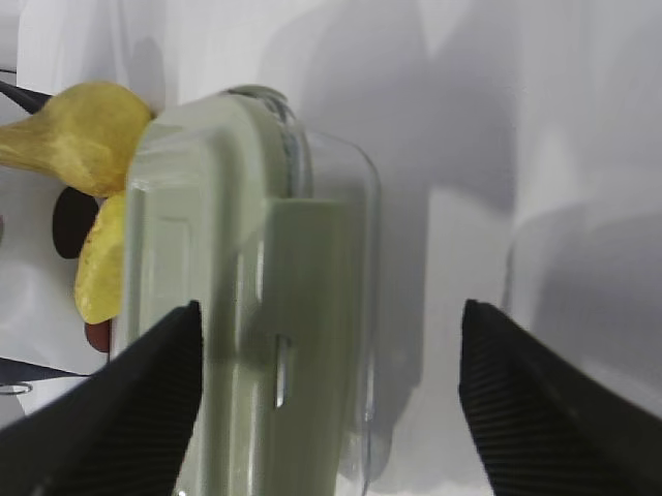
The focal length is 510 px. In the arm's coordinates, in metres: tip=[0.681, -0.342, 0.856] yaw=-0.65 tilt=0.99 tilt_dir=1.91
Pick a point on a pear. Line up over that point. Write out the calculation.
Pear: at (81, 140)
Going straight down, the gripper lands at: (452, 318)
Offset right in the image ~ -0.241 m
Offset up in the image ~ 0.091 m
Image right, in the arm's axes = (cos(yaw), sin(yaw)) = (cos(-0.65), sin(-0.65)) = (0.796, -0.605)
Image up, in the arm's axes = (-sin(yaw), cos(yaw)) = (0.605, 0.796)
Move = offset right * image right + offset up * image up = -0.241 * (0.796, -0.605) + 0.091 * (0.605, 0.796) = (-0.137, 0.218) m
New position = tip + move = (0.681, -0.342) + (-0.137, 0.218) = (0.544, -0.124) m
Distance to move = sqrt((-0.137)**2 + 0.218**2) = 0.257 m
Lined up before the move (within 0.02 m)? 0.257 >= 0.02, so no
